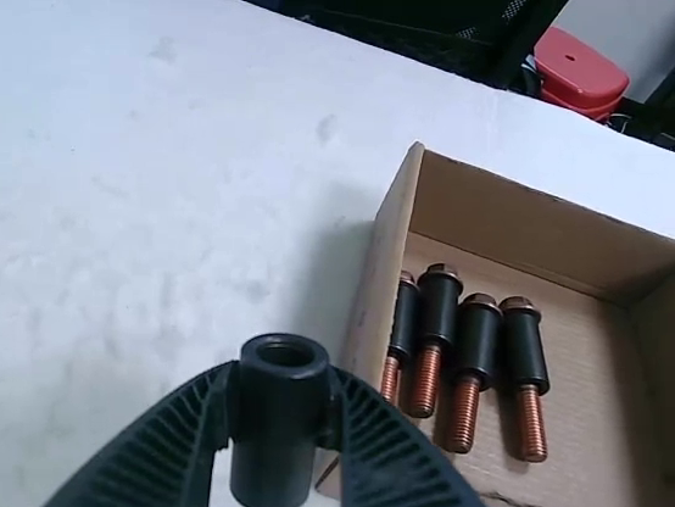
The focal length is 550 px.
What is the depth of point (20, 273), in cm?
21.8
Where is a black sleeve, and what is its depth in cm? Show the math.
Position in the image: (279, 429)
Opposite edges: (232, 414), (324, 433)
Span in the image = sqrt((324 - 232)^2 + (433 - 414)^2) = 94 px
True span ≈ 2.2 cm
Depth = focal length * true span / span in the image = 550 * 2.2 / 94 = 12.9 cm
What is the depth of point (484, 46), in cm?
65.8
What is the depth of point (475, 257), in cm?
28.8
